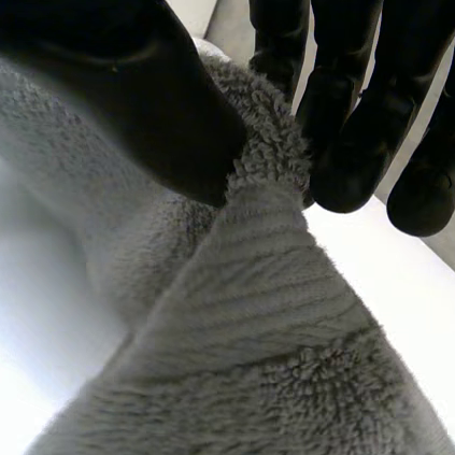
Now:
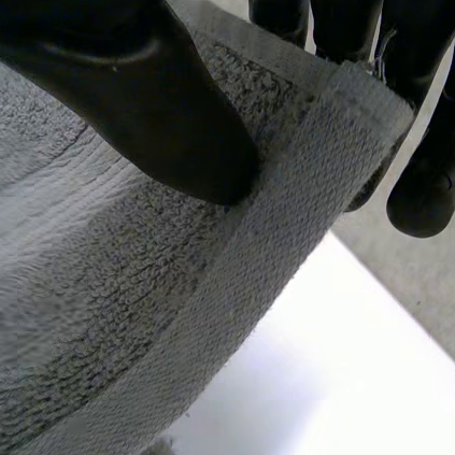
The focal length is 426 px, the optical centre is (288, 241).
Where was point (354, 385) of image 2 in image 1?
out of view
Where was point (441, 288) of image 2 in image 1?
out of view
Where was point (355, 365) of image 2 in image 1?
out of view
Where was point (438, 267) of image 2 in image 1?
out of view
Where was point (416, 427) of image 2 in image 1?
out of view
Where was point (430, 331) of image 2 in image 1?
out of view
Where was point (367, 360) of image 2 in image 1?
out of view
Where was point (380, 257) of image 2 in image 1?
out of view
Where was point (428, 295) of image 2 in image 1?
out of view
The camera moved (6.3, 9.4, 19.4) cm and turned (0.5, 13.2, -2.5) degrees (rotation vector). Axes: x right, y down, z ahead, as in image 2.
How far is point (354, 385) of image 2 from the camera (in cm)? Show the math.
Same point in image 1: out of view, so can't triangulate
Depth ≈ 39.6 cm
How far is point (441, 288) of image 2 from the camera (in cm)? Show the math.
Same point in image 1: out of view, so can't triangulate
Depth ≈ 51.6 cm
